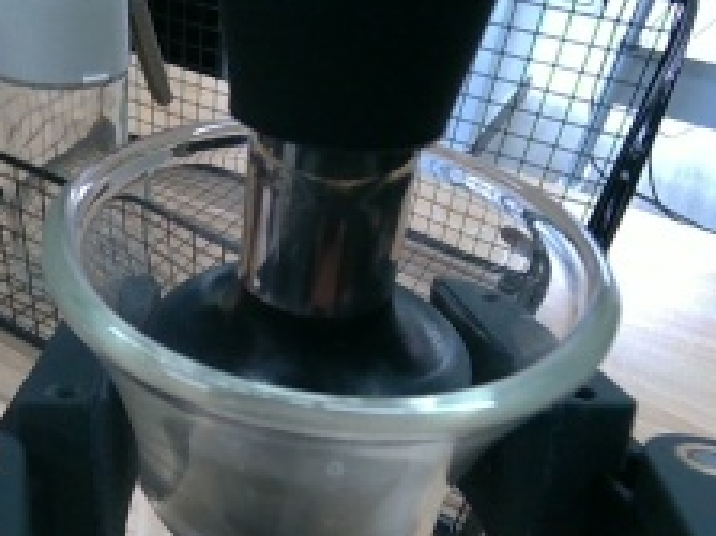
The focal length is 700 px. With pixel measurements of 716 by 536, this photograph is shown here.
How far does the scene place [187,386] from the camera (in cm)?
5.5

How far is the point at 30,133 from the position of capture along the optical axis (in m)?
0.271

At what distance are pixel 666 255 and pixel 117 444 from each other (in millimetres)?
475

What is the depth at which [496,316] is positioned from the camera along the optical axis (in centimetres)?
8.4

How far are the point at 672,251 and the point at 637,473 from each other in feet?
1.496

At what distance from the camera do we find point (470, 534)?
262 millimetres

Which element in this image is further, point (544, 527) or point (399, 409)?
point (544, 527)

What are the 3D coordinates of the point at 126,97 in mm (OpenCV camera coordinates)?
(-102, -76, 300)

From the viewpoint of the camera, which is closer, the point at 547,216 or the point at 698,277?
the point at 547,216

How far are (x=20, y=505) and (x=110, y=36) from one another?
9.93 inches

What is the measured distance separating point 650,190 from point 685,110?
1.004 feet

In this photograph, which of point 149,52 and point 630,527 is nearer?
point 630,527

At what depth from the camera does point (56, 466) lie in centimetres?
6.6

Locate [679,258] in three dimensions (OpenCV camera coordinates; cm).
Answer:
(20.1, -0.5, 49.0)

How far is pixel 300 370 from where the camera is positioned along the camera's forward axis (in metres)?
0.068

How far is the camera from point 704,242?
0.516 metres

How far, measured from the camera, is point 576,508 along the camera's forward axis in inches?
3.12

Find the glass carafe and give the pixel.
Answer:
(322,393)
